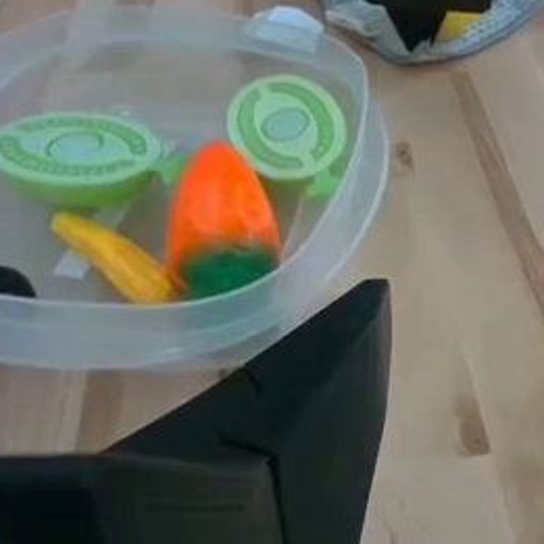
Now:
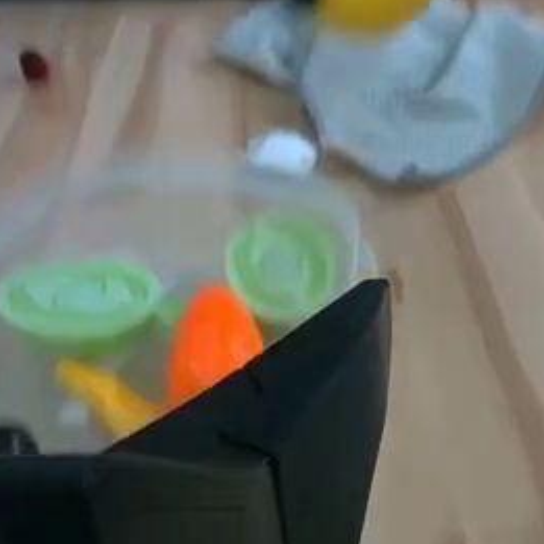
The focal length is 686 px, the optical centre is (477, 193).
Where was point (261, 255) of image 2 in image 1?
[266, 116]
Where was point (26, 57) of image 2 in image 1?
out of view
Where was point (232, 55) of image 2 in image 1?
out of view
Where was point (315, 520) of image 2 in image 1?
on the gripper
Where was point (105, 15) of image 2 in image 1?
out of view
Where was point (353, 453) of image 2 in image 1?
on the gripper
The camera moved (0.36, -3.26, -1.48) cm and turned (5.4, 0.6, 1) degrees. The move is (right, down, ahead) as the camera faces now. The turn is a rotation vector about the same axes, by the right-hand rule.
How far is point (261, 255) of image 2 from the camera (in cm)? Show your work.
In image 1: (266, 116)
Lens distortion: small
With the camera's turn undone = (266, 116) rotated by (-5.4, -0.6, -1) degrees = (259, 185)
Parallax in y = 185 - 255 = -70 px
Pixels from centre = 185 - 193 = -8 px
Depth = (focal length × move down - pixels from centre × move ahead) / parallax = (686 × (-3.26) - (-8) × (-1.48)) / (-70) = (-2236.36 - 11.84) / (-70) = -2248.2 / (-70) = 32.1 cm
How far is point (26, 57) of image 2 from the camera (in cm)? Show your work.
In image 1: out of view, so can't triangulate
Estimated depth ≈ 45.9 cm
